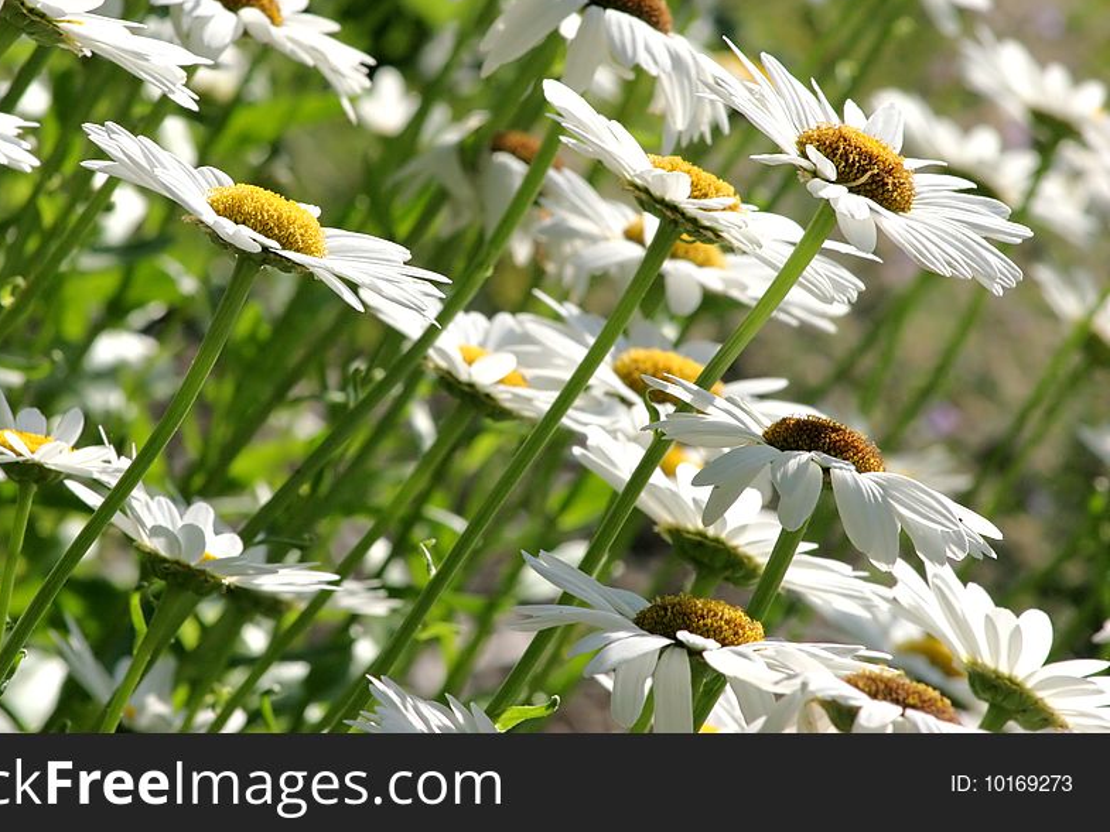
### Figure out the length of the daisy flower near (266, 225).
around 7.2 cm

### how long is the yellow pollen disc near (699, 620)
Around 2.3 cm, longest side.

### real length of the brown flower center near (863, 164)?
2.5 cm, roughly.

